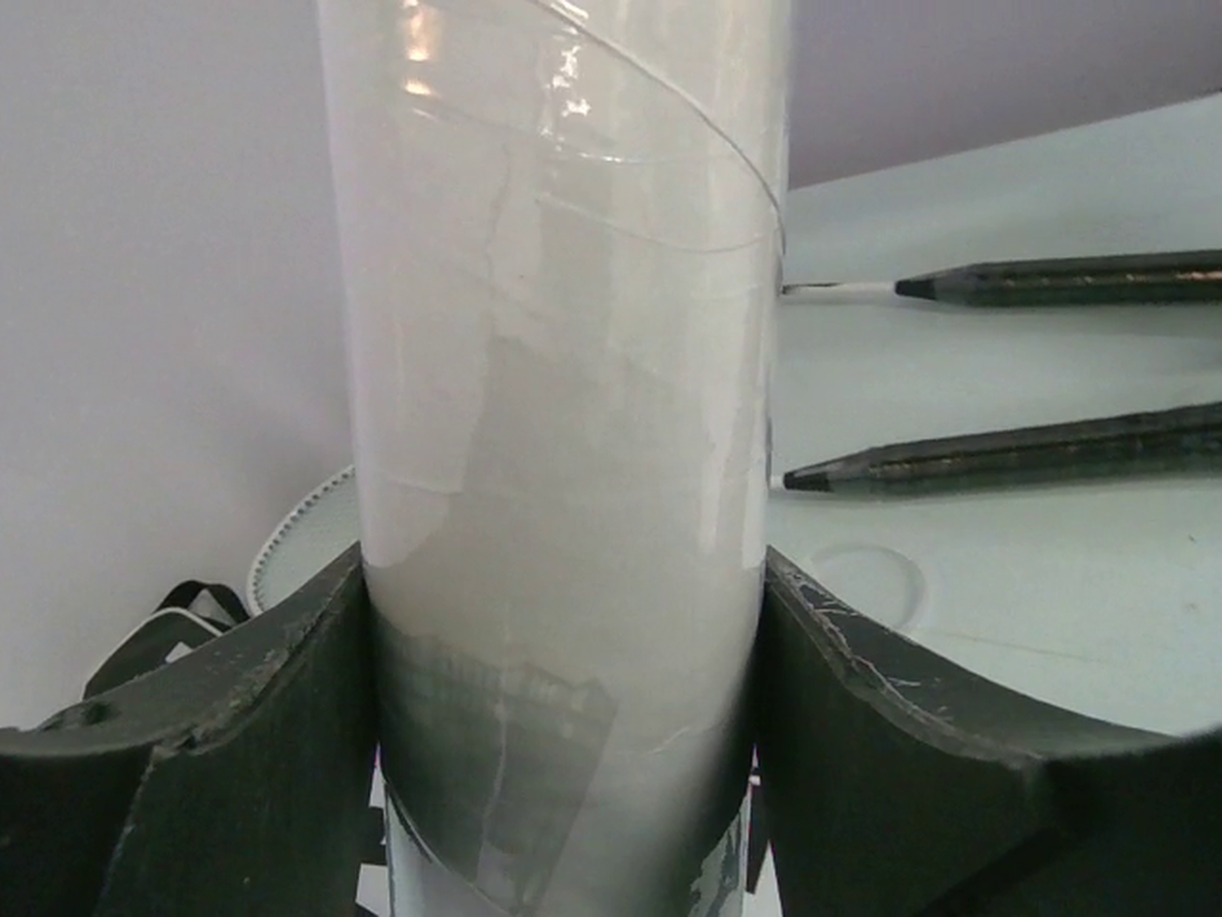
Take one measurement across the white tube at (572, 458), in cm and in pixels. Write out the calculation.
Real span: about 5.1 cm
Opposite edges: (356, 458), (764, 458)
Span in pixels = 764 - 356 = 408 px
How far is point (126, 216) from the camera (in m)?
0.632
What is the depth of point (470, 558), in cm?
9.5
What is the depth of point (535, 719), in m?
0.101
